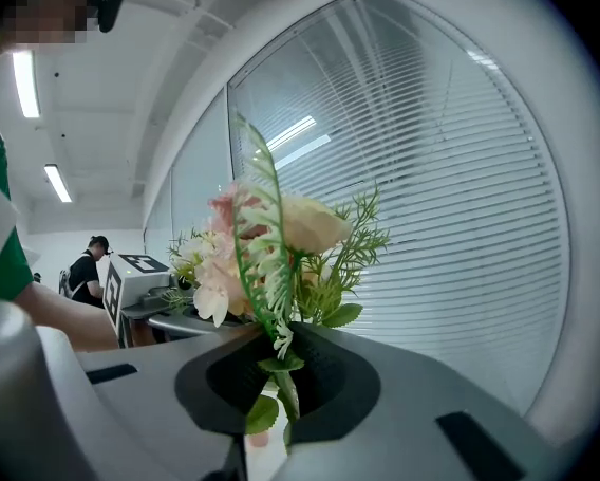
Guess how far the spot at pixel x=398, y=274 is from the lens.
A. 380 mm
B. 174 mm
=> A. 380 mm
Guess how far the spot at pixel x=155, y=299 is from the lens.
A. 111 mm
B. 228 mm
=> A. 111 mm
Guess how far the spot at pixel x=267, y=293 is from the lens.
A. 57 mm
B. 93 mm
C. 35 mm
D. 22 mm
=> B. 93 mm
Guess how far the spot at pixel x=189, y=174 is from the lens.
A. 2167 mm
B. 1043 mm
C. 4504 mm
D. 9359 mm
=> B. 1043 mm
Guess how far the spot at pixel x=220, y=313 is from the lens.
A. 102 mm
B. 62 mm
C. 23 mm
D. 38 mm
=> A. 102 mm
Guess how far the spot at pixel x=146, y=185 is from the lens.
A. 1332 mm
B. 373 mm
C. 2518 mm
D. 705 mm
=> C. 2518 mm
